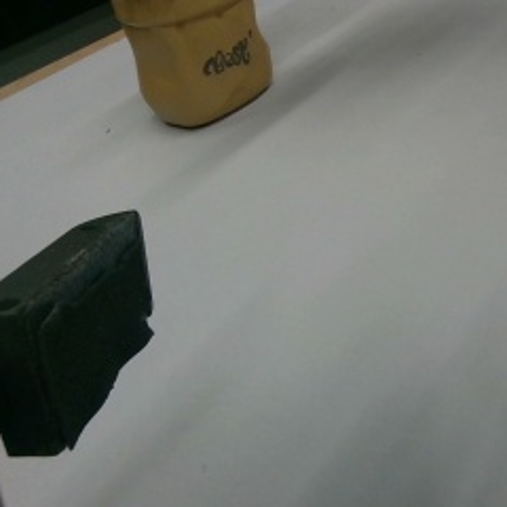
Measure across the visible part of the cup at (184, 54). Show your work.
Actual size ≈ 7.4 cm
Edge pixels: (137, 70), (258, 31)
Apparent size = √((258 − 137)² + (70 − 31)²) = 127 px
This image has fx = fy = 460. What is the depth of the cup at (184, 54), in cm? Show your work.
Distance from the camera = focal length × actual size / apparent size = 460 × 7.4 / 127 = 26.8 cm
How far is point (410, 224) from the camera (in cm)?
19.2
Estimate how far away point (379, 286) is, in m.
0.171
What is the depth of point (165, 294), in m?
0.187
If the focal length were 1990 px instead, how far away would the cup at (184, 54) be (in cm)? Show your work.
Distance from the camera = focal length × actual size / apparent size = 1990 × 7.4 / 127 = 116.0 cm
